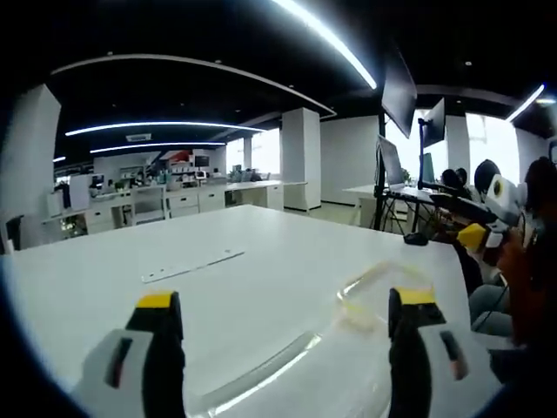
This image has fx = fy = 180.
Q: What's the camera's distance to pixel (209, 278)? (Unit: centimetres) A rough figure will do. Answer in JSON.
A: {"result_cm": 37}
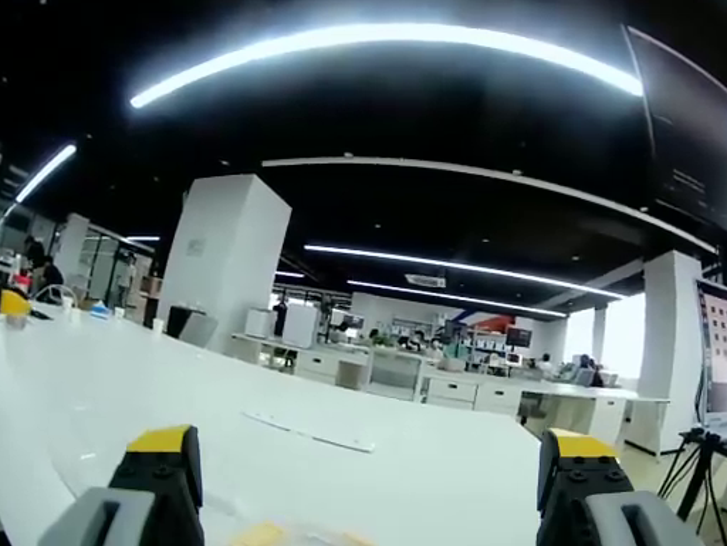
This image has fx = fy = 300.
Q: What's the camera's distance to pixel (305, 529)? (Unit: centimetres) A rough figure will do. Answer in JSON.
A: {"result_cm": 23}
